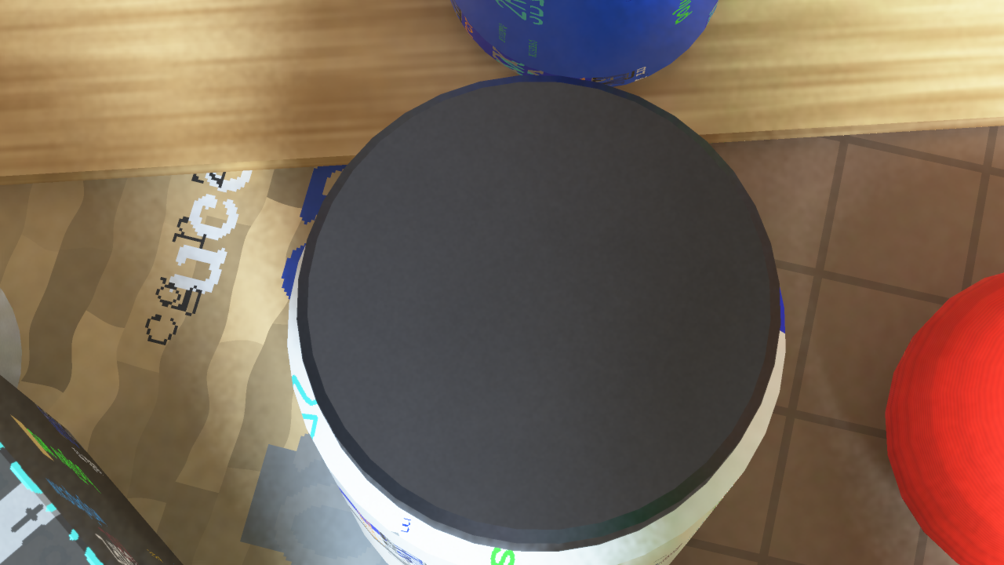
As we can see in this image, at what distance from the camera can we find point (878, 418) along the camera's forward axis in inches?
16.70

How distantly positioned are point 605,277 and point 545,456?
3.2 cm

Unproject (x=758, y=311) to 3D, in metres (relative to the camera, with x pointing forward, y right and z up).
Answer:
(0.306, 0.043, -0.005)

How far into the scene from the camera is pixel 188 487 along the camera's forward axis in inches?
16.42

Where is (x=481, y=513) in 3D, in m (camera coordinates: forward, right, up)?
(0.297, -0.003, -0.037)

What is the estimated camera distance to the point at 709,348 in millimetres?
305

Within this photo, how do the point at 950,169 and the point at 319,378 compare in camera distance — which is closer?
the point at 319,378

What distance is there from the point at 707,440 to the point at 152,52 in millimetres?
198

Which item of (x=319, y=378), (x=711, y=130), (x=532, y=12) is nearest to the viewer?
(x=319, y=378)

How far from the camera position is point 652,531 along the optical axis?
0.314 meters

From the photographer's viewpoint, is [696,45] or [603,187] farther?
[696,45]

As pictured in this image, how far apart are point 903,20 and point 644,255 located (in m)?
0.162

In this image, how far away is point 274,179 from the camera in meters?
0.437

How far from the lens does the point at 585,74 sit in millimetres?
420

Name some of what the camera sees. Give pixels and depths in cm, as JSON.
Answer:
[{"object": "jar", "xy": [536, 329], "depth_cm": 30.5}]

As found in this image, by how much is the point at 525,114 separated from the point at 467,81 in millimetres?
123

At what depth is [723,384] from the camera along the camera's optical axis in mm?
303

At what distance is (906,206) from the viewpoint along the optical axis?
0.438 m
